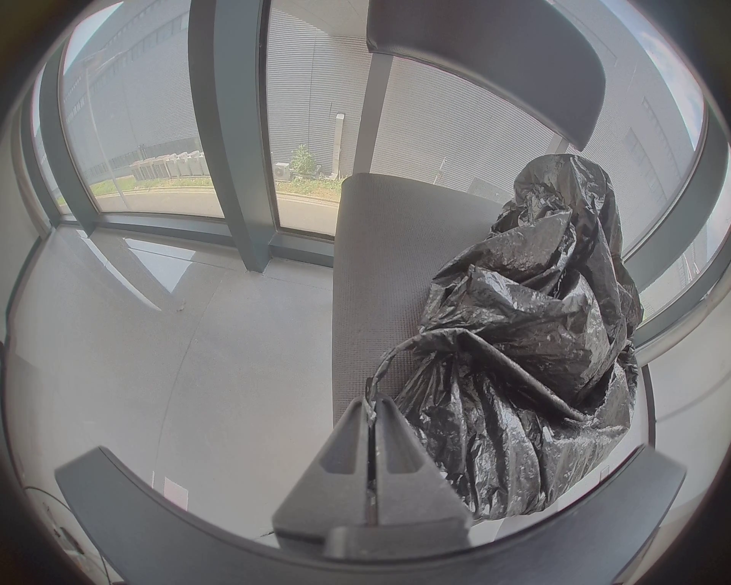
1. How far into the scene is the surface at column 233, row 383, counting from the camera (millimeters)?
455 millimeters
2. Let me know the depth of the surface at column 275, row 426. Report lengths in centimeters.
41.9 centimeters
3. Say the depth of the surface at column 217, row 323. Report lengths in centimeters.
53.4 centimeters
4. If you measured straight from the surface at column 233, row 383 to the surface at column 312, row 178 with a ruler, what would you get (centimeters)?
63.2 centimeters
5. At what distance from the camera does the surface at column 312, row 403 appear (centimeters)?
47.1 centimeters
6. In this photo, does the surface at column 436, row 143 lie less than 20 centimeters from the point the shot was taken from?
no
